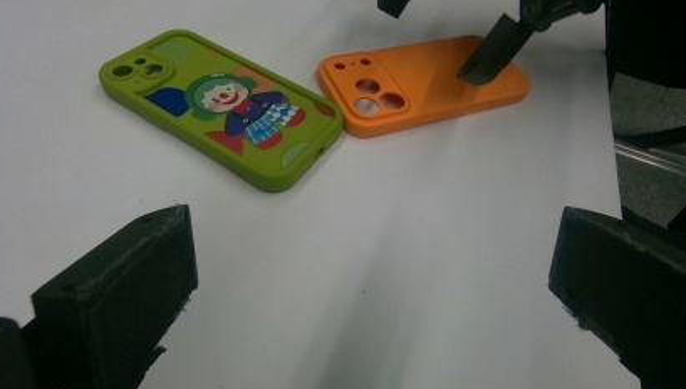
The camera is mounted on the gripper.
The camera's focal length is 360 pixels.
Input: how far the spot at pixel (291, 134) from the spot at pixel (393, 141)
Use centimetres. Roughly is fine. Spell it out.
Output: seven centimetres
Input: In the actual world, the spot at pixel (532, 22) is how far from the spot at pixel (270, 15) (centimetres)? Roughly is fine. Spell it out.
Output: twenty centimetres
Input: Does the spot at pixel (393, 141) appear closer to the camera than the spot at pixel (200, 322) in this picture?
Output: no
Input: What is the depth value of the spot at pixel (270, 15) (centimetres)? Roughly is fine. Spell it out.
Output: thirty centimetres
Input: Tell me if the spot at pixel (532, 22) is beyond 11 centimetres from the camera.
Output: yes
